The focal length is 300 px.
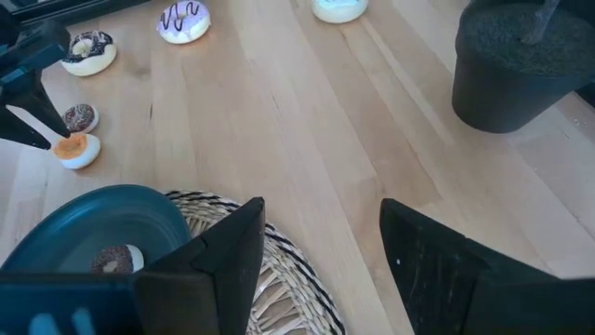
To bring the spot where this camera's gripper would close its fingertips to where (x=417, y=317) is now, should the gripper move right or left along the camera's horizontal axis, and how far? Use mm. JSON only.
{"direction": "right", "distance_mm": 23}

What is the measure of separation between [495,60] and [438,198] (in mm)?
131

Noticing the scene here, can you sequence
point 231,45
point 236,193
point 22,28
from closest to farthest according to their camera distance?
point 236,193 < point 231,45 < point 22,28

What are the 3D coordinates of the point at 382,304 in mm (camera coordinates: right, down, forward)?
(73, 116, 254)

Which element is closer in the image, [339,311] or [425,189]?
[339,311]

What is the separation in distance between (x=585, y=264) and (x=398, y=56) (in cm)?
29.3

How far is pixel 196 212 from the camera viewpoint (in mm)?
318

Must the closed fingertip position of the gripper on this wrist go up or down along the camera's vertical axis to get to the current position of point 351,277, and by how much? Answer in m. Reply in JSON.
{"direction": "down", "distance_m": 0.080}

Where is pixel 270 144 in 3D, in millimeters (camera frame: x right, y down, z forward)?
(-32, -27, 356)

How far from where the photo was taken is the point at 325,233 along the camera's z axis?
0.961 ft

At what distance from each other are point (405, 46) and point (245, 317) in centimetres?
41.5

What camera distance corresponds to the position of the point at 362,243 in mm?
283

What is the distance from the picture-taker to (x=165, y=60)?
0.47 m

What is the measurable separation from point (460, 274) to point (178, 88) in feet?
1.45

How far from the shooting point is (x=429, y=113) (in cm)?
34.6

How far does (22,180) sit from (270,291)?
1.200ft

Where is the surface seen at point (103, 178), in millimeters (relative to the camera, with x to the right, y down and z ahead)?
(-239, 13, 369)

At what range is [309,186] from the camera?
12.63 inches

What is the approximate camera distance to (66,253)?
0.995ft

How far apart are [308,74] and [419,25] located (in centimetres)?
17.7

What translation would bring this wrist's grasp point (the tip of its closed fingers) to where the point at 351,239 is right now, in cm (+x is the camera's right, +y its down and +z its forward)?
(4.2, 5.0, 17.7)

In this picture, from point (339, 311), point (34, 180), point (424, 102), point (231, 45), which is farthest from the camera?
point (231, 45)

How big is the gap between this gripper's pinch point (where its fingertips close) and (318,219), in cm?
19.5

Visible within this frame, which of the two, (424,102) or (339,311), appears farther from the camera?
(424,102)

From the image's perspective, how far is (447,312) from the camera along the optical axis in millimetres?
68

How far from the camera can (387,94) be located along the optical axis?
36.9 centimetres

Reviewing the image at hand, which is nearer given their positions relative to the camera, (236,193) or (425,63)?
(236,193)
